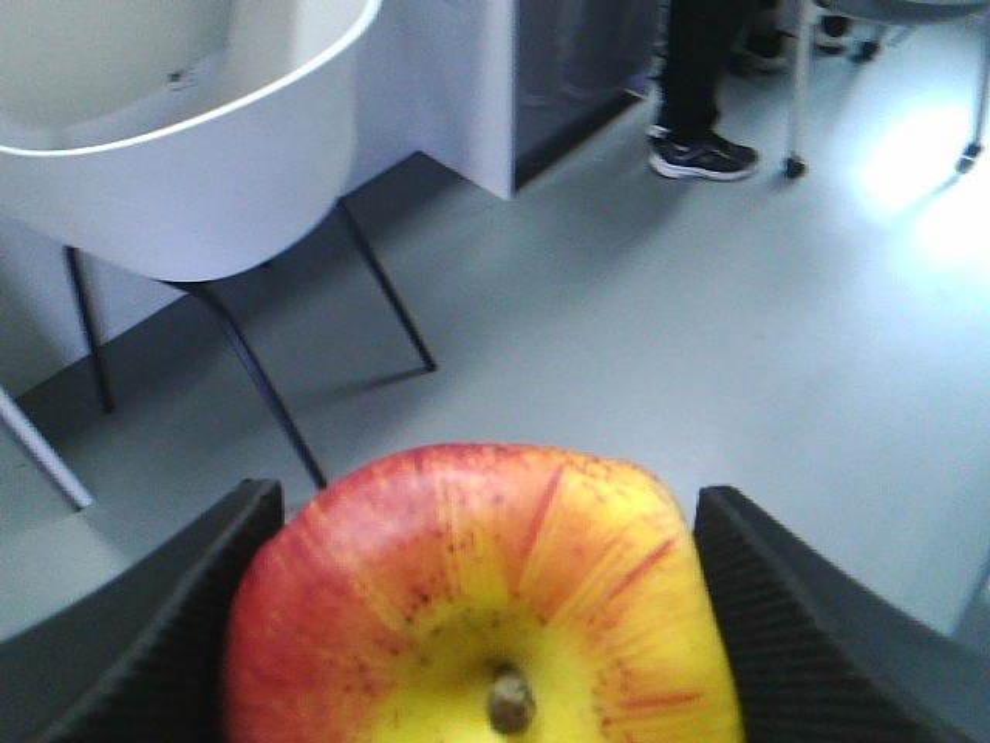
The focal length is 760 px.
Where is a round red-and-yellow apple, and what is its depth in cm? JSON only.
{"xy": [466, 592], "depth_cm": 9.5}
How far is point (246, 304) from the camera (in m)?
1.707
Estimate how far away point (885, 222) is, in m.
1.892
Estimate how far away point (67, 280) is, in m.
1.475
